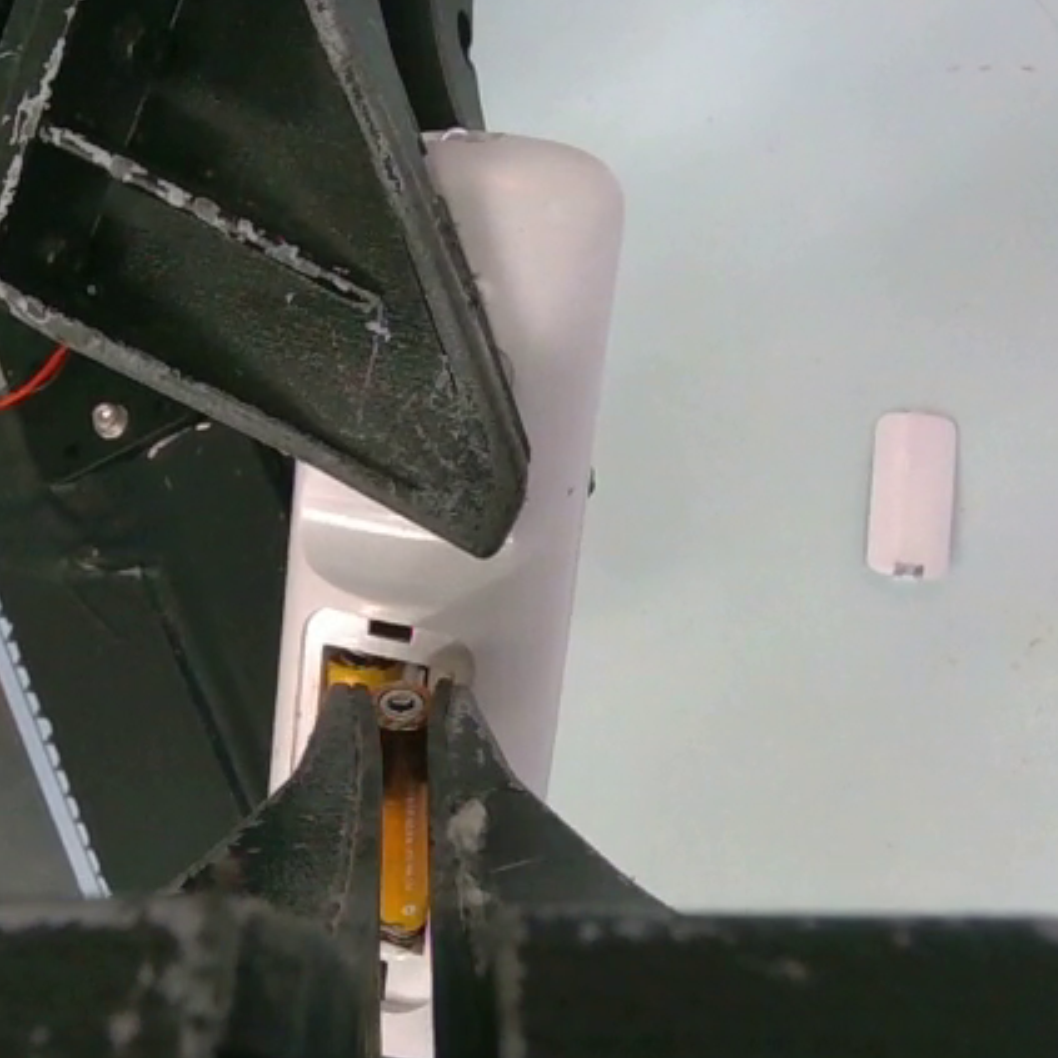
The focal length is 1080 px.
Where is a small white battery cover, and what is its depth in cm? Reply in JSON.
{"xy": [916, 436], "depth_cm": 38.2}
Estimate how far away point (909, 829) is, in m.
0.363
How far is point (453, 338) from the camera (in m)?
0.135
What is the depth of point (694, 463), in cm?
39.5
